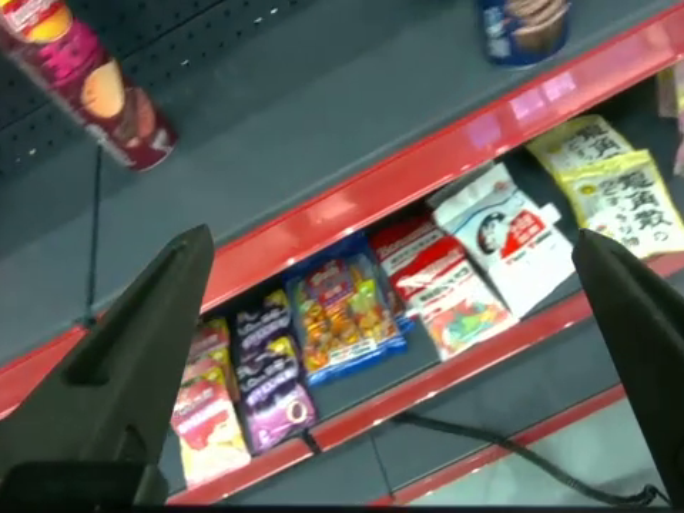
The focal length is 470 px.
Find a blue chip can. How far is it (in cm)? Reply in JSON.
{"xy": [525, 23], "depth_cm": 33.1}
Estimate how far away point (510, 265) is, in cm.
70.4
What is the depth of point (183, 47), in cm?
53.8
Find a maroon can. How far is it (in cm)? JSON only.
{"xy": [46, 42], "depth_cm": 37.2}
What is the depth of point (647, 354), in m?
0.096
